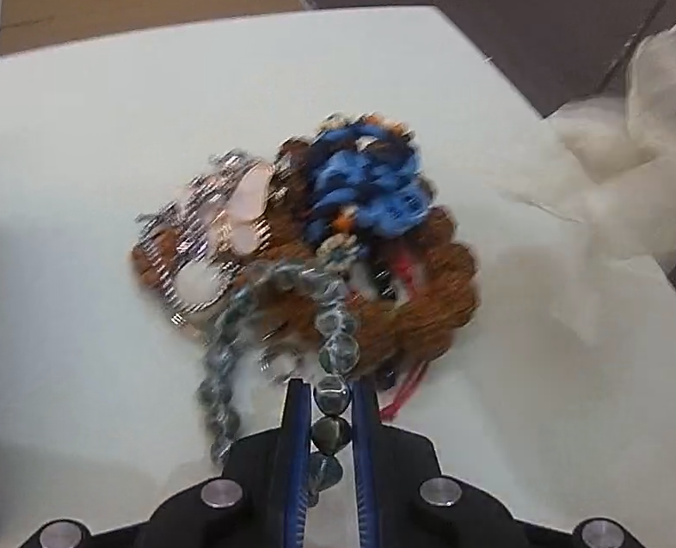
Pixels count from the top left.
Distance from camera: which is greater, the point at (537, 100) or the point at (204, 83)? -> the point at (537, 100)
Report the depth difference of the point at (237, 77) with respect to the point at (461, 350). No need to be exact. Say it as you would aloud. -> two inches
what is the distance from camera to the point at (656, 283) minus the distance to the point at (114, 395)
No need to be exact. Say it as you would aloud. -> three inches
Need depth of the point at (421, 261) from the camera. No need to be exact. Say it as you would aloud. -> seven inches
